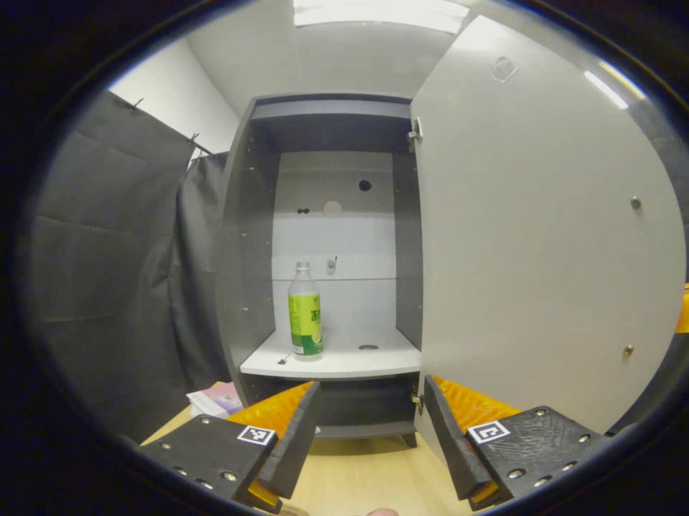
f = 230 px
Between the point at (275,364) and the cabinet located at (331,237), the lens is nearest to the point at (275,364).
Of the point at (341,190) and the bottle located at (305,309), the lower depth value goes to the bottle located at (305,309).
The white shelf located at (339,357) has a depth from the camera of 18.1 in.
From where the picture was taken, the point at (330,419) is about 18.0 in away.
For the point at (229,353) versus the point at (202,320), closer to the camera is the point at (229,353).
